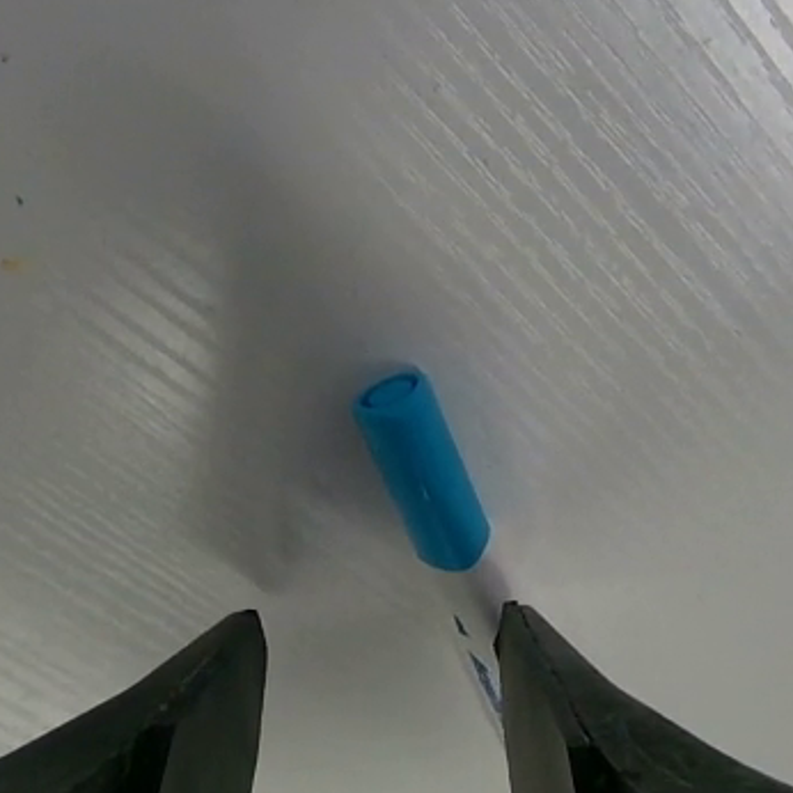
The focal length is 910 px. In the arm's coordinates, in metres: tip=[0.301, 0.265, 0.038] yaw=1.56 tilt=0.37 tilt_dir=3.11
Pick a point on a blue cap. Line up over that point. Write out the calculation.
Blue cap: pixel (399, 418)
Going straight down, the gripper lands at: (381, 599)
Gap right in the picture ≈ 0.005 m
Gap up in the picture ≈ 0.037 m
Picture right, in the arm's axes = (cos(yaw), sin(yaw)) = (cos(1.56), sin(1.56)) = (0.011, 1.000)
Picture up, in the arm's axes = (-sin(yaw), cos(yaw)) = (-1.000, 0.011)
Move = gap right × picture right + gap up × picture up = 0.005 × (0.011, 1.000) + 0.037 × (-1.000, 0.011) = (-0.037, 0.005) m
Target = tip + move = (0.301, 0.265) + (-0.037, 0.005) = (0.264, 0.270) m
Distance to move = √((-0.037)² + 0.005²) = 0.037 m
Lined up before the move (within 0.02 m)? 0.037 ≥ 0.02, so no
